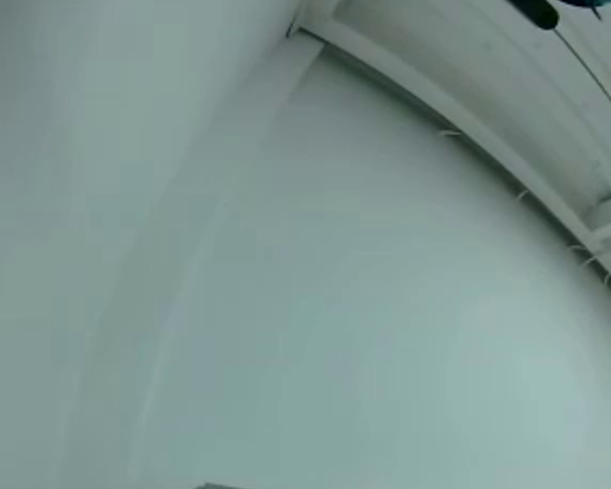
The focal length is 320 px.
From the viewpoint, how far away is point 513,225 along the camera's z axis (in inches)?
59.39

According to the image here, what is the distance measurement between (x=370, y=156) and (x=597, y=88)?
1.149 meters

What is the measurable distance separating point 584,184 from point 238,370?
2069 millimetres

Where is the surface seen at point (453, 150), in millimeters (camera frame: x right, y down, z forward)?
(708, -510, 1573)

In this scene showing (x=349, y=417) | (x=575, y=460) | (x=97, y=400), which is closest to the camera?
(x=97, y=400)

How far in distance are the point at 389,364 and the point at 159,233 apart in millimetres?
746

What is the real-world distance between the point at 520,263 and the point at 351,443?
48.56 inches

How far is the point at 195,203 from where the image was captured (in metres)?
0.950

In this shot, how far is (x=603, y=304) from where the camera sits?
63.08 inches

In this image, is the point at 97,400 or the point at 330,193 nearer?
the point at 97,400

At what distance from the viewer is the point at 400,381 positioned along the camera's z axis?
0.902m

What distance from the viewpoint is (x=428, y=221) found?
4.164 feet

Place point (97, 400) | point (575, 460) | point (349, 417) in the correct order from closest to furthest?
1. point (97, 400)
2. point (349, 417)
3. point (575, 460)

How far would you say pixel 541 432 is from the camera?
3.185ft

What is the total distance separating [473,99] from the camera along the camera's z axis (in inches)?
60.35

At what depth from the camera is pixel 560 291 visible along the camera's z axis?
144.2cm

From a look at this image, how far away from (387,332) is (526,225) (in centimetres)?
118.1

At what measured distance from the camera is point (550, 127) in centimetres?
143.9

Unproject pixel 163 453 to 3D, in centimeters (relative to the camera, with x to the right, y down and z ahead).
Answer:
(-35.0, 43.6, 62.7)

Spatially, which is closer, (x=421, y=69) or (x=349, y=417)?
(x=349, y=417)

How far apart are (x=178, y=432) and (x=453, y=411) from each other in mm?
856

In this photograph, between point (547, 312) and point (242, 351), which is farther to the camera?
point (547, 312)

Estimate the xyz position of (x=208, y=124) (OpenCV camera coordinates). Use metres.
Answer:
(-0.302, -0.374, 1.066)
